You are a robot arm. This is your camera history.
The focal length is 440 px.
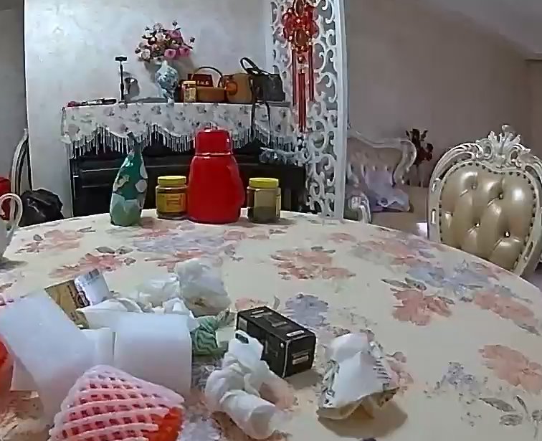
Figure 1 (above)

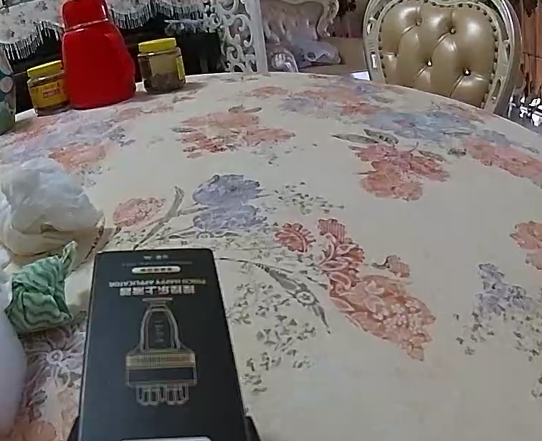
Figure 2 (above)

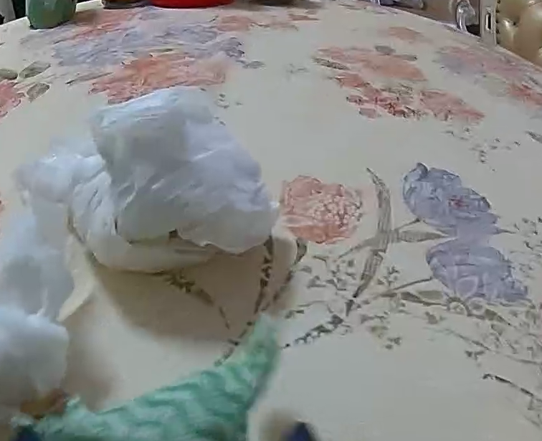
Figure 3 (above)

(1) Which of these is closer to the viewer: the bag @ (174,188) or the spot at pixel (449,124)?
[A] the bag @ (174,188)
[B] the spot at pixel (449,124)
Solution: [A]
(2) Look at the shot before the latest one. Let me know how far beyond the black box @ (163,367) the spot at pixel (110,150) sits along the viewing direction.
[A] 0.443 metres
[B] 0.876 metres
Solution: [A]
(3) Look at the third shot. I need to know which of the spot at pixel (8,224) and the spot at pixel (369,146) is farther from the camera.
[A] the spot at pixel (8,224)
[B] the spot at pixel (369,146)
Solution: [B]
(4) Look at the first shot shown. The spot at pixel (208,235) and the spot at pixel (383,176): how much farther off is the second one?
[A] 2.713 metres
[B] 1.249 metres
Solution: [A]
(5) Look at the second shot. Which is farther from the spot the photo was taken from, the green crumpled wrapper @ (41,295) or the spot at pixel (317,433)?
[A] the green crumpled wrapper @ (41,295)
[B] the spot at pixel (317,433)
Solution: [A]
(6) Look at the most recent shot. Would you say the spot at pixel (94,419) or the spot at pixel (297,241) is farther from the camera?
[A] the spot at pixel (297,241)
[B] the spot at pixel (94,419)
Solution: [A]
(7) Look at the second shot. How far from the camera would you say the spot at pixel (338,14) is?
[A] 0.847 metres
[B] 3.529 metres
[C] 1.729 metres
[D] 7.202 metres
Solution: [B]
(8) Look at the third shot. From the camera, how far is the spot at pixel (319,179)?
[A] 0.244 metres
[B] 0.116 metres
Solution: [A]
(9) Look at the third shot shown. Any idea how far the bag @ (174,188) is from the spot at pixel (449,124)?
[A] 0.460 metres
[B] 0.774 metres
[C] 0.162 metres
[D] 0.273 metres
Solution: [D]
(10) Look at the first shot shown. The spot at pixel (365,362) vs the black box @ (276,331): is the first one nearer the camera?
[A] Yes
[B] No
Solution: [A]
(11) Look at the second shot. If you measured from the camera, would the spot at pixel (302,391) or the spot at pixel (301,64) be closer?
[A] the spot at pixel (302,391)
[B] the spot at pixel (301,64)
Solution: [A]
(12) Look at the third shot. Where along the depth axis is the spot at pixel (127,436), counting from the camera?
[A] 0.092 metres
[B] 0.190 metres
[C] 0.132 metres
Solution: [A]
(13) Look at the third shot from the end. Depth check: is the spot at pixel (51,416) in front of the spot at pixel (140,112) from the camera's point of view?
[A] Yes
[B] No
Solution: [A]
